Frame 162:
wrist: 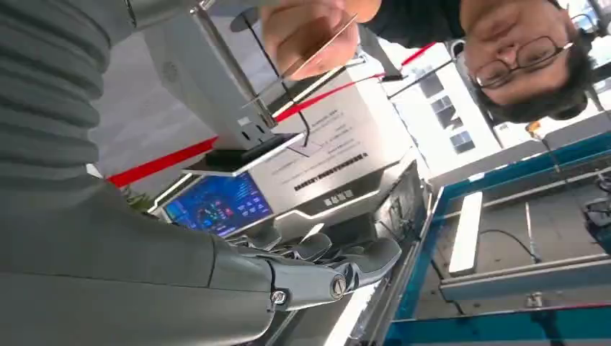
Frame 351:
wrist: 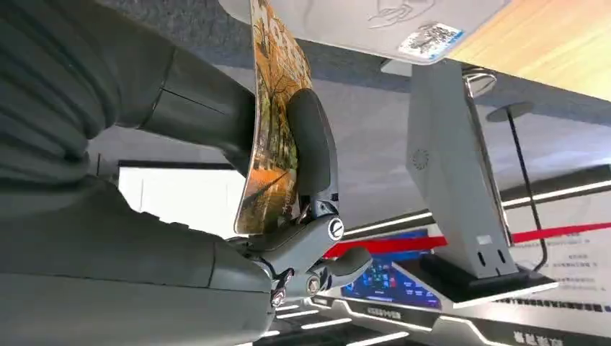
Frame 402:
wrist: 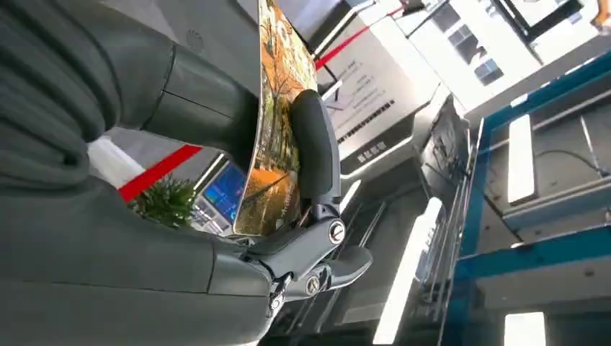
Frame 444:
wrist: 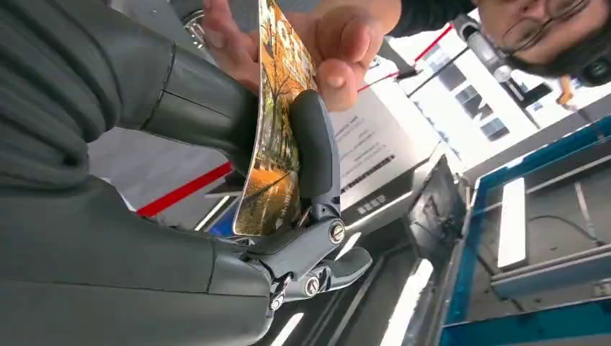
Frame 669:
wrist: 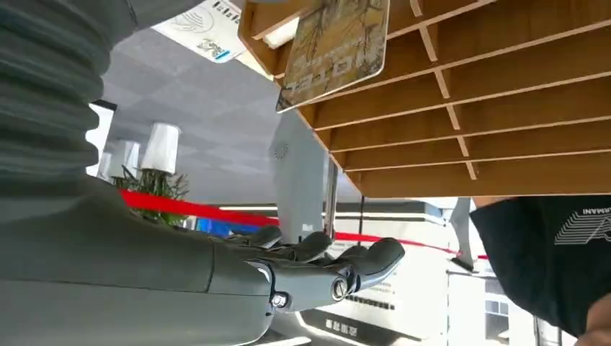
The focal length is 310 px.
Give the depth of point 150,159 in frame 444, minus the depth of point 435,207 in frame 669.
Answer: -248 centimeters
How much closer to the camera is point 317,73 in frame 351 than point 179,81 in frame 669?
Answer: 50 centimeters
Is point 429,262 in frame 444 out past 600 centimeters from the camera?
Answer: No
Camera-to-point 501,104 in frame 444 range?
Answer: 526 centimeters
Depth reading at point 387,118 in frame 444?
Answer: 567 centimeters
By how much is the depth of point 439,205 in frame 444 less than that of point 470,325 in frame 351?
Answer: 244 centimeters
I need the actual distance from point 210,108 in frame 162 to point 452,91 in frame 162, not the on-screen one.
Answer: 531 centimeters
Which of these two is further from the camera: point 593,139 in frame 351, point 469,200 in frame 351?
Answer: Point 593,139 in frame 351
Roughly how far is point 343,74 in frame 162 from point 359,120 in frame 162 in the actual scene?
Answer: 88 centimeters
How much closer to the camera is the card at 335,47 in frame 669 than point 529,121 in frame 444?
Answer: 499 centimeters
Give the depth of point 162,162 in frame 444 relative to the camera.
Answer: 349 centimeters
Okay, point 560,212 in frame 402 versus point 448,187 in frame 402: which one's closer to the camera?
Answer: Point 560,212 in frame 402
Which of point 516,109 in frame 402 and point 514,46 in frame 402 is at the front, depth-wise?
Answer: Point 516,109 in frame 402
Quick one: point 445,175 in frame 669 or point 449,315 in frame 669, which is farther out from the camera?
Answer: Point 449,315 in frame 669
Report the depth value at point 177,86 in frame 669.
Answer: 210 centimeters
